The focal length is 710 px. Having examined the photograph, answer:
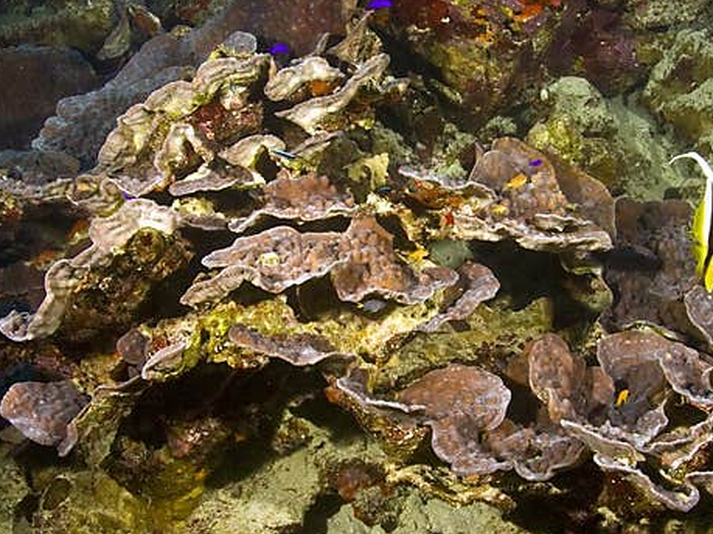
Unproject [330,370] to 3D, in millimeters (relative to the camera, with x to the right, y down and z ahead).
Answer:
(-113, 482, 3299)

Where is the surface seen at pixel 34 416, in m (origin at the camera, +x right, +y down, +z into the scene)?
(-1.38, 0.66, 3.23)

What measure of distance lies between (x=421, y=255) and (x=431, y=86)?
1.85 m

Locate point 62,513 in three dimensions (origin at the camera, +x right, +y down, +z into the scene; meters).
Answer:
(-1.39, 1.18, 3.50)

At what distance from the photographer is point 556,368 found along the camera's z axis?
3.19m

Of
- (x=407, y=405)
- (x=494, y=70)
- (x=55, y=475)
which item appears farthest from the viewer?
(x=494, y=70)

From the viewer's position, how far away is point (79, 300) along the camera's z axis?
3.31m

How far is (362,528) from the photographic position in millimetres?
3588

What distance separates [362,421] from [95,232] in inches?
56.0

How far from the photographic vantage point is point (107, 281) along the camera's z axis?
3.32 meters

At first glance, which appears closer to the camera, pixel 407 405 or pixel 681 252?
pixel 407 405

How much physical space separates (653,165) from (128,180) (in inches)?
143

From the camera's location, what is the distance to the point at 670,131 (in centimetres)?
553

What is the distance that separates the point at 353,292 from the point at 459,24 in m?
2.39

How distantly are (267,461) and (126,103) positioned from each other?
250cm

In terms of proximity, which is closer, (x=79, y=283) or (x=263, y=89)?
(x=79, y=283)

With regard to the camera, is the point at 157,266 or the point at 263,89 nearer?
the point at 157,266

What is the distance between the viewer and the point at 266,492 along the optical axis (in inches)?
142

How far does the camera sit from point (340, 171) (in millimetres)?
4414

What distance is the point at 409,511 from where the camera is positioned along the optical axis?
3.55 metres

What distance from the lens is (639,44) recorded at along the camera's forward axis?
574 cm

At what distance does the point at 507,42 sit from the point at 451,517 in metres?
3.07

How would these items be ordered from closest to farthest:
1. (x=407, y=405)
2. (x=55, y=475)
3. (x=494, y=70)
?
1. (x=407, y=405)
2. (x=55, y=475)
3. (x=494, y=70)
